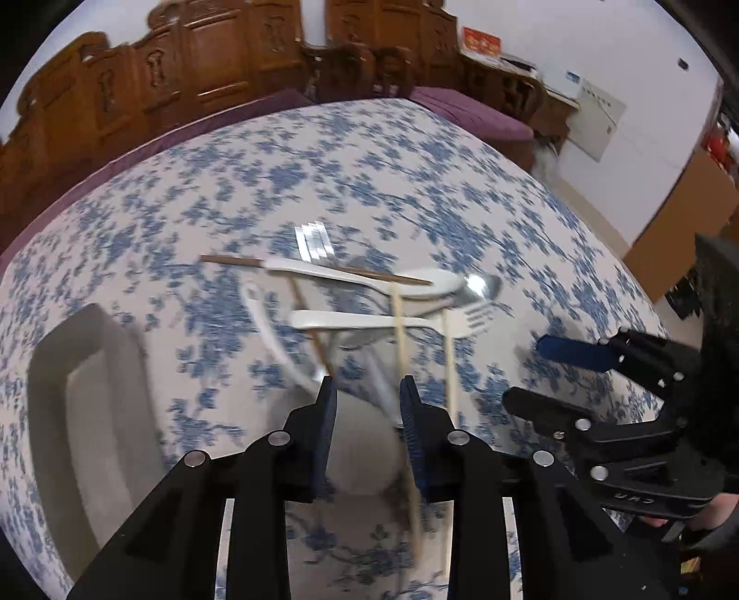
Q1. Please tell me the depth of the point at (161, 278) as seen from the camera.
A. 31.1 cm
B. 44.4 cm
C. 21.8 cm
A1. C. 21.8 cm

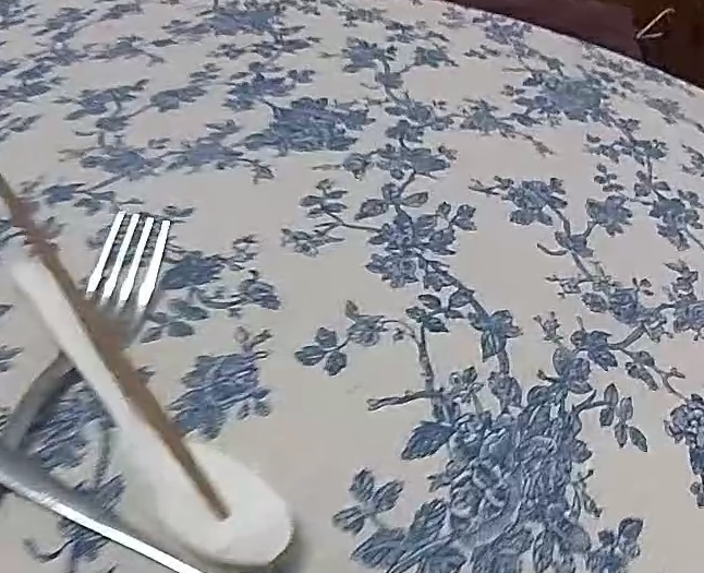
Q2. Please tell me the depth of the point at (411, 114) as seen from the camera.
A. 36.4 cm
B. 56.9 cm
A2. A. 36.4 cm

